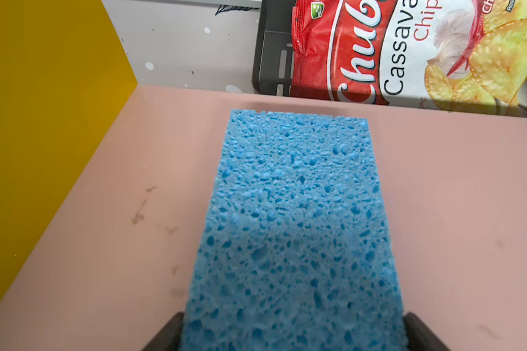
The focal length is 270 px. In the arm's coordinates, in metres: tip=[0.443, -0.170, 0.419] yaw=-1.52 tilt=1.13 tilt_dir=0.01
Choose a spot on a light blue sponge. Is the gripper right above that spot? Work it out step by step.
Light blue sponge: at (277, 221)
Where the gripper would land: (290, 328)
Offset right in the picture ≈ -0.006 m
Offset up in the picture ≈ 0.033 m
Picture right, in the arm's axes = (cos(yaw), sin(yaw)) = (cos(-1.52), sin(-1.52)) = (0.051, -0.999)
Picture up, in the arm's axes = (-sin(yaw), cos(yaw)) = (0.999, 0.051)
Move = offset right × picture right + offset up × picture up = -0.006 × (0.051, -0.999) + 0.033 × (0.999, 0.051) = (0.033, 0.008) m
New position = tip + move = (0.443, -0.170) + (0.033, 0.008) = (0.476, -0.162) m
Length of the move = √(0.033² + 0.008²) = 0.034 m
Lined up (within 0.02 m)? 0.034 ≥ 0.02, so no
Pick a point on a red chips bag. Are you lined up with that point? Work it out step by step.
Red chips bag: at (424, 25)
Where the gripper would land: (290, 328)
Offset right in the picture ≈ 0.125 m
Offset up in the picture ≈ 0.233 m
Picture right, in the arm's axes = (cos(yaw), sin(yaw)) = (cos(-1.52), sin(-1.52)) = (0.051, -0.999)
Picture up, in the arm's axes = (-sin(yaw), cos(yaw)) = (0.999, 0.051)
Move = offset right × picture right + offset up × picture up = 0.125 × (0.051, -0.999) + 0.233 × (0.999, 0.051) = (0.239, -0.113) m
New position = tip + move = (0.443, -0.170) + (0.239, -0.113) = (0.682, -0.283) m
Length of the move = √(0.239² + (-0.113)²) = 0.264 m
Lined up (within 0.02 m)? 0.264 ≥ 0.02, so no
